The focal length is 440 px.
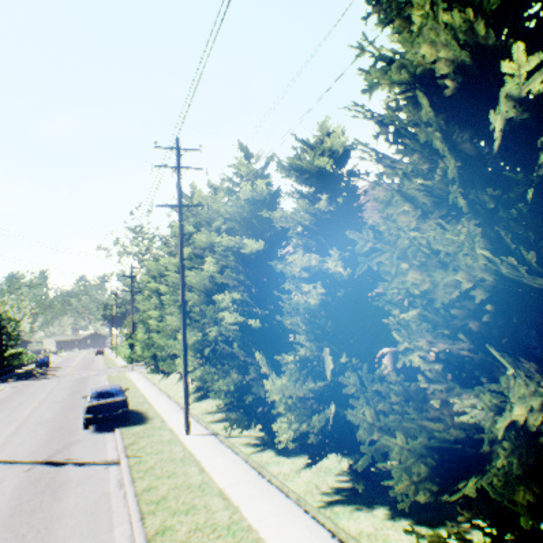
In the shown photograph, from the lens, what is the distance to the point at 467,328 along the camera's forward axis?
6.51 meters

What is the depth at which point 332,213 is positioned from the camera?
440 inches

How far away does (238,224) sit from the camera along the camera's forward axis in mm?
16513

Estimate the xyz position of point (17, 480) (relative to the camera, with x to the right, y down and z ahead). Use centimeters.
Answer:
(-747, 606, 1376)

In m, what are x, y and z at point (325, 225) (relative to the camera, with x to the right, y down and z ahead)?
(1.37, -1.20, 10.93)

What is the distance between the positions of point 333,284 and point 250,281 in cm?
585

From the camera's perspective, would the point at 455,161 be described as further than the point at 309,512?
No

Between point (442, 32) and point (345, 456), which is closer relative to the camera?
point (442, 32)

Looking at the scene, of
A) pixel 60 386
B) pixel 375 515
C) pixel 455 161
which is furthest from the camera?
pixel 60 386

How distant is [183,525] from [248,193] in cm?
1053

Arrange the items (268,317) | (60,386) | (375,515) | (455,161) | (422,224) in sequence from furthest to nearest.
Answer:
1. (60,386)
2. (268,317)
3. (375,515)
4. (422,224)
5. (455,161)

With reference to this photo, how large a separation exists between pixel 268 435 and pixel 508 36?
13.1 m

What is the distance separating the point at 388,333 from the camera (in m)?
10.7

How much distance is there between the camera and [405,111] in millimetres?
6786

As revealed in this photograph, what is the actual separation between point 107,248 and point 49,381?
24.2 meters

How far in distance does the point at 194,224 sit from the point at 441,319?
70.9 feet

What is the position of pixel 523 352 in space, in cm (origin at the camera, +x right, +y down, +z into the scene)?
(343, 107, 603)

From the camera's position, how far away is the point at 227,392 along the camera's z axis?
15.3 metres

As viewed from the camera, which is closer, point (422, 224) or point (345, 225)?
point (422, 224)

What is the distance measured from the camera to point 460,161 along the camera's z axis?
5.95m

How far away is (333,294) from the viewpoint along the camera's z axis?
10206 mm

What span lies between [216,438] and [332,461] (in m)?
5.05

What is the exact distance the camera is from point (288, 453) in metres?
14.0
